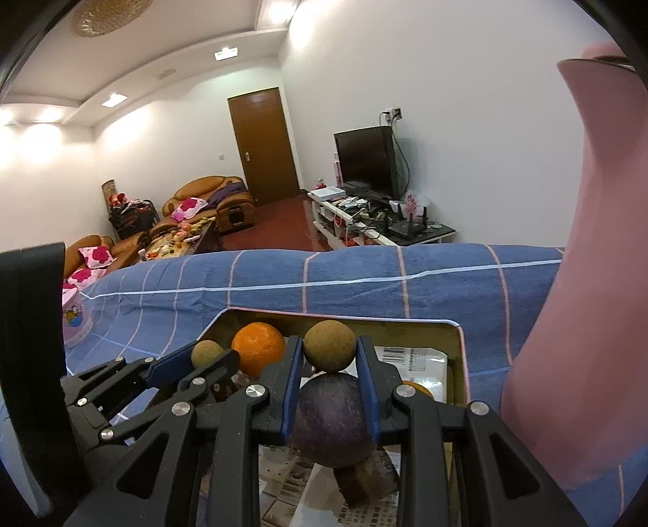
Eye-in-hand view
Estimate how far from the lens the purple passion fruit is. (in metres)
0.091
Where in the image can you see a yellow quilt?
Not in frame.
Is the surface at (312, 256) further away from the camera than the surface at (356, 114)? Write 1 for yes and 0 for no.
0
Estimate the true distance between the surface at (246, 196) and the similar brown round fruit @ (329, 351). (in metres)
3.436
